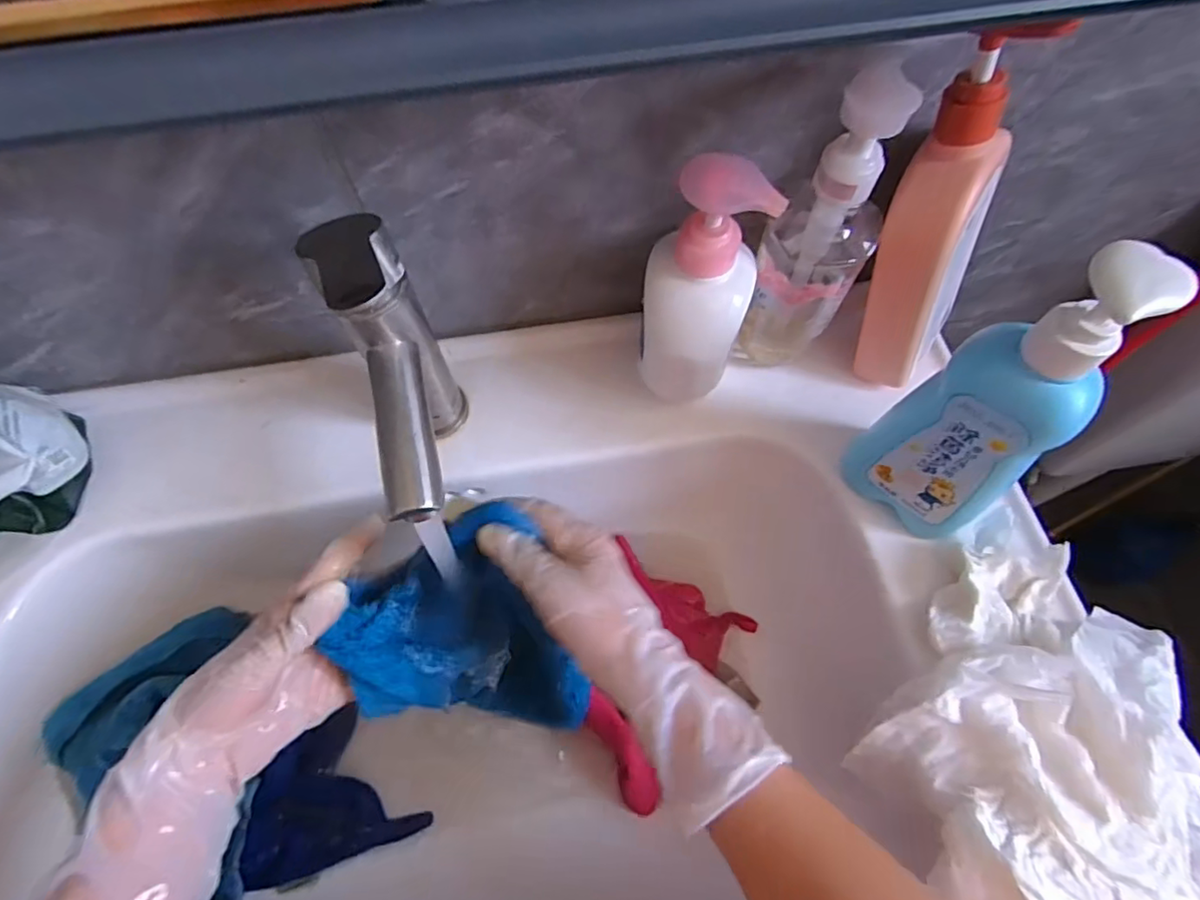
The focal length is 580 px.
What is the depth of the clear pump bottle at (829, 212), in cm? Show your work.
Edge pixels: (911, 81), (749, 363)
Physical span ≈ 20.6 cm
Apparent span = √((911 - 749)² + (363 - 81)²) = 325 px
Distance from the camera = focal length × physical span / apparent span = 580 × 20.6 / 325 = 36.8 cm
